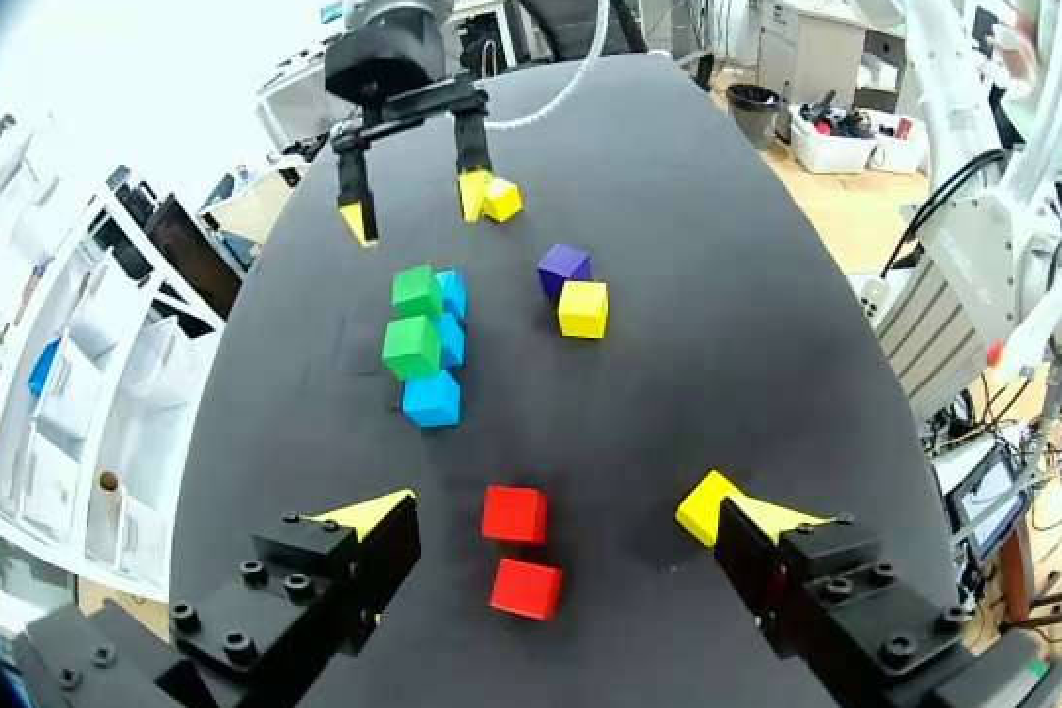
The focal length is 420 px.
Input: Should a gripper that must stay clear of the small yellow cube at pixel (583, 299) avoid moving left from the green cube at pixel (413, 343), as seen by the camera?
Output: no
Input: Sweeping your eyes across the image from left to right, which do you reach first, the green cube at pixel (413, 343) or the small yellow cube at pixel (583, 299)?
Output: the green cube
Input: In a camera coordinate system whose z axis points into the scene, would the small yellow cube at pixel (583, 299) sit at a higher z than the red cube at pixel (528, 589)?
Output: yes
